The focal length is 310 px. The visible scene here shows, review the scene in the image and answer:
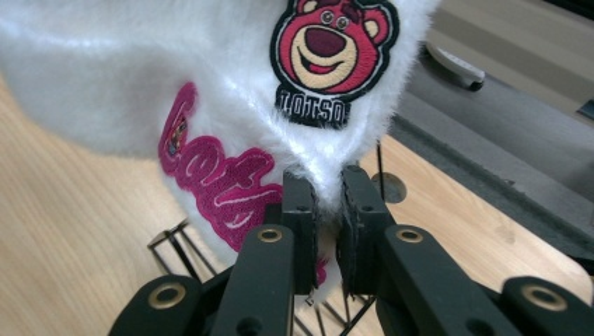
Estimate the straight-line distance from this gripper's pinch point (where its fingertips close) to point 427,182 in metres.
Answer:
0.345

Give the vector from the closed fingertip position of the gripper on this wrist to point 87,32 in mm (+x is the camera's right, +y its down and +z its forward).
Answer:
(-87, -57, 0)

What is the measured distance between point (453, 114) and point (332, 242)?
160.3cm

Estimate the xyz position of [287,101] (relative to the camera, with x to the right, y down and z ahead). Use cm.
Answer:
(-0.3, -2.1, 9.6)

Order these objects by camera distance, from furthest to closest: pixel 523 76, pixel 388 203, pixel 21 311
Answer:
1. pixel 523 76
2. pixel 388 203
3. pixel 21 311

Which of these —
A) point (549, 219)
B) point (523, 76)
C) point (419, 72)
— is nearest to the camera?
point (523, 76)

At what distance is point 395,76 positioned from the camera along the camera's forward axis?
92 mm

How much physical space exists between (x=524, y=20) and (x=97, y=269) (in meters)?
1.320

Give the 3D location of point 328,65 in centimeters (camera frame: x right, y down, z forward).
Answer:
(1.0, -3.1, 9.3)

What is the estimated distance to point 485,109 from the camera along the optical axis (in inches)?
60.67

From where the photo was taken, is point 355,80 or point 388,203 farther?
point 388,203

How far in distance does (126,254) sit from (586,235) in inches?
60.18

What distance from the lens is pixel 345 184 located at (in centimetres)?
9.3

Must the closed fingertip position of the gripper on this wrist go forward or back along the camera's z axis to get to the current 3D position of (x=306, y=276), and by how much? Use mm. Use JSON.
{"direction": "back", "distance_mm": 34}

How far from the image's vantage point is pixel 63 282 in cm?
27.4

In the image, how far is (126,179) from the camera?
0.347 meters

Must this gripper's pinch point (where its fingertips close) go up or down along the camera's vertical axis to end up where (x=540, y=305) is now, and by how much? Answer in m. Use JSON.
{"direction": "down", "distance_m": 0.017}

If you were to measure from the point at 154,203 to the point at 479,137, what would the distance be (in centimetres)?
148.1

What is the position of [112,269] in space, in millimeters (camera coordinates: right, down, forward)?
(-174, 97, 286)

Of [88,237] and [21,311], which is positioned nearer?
[21,311]

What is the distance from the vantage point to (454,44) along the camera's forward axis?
3.891 feet

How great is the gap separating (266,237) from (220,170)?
50mm

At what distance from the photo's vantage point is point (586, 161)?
55.19 inches

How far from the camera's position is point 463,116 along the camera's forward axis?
1.479 metres

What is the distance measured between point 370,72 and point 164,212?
0.300 meters

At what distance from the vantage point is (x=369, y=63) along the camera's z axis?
91 millimetres
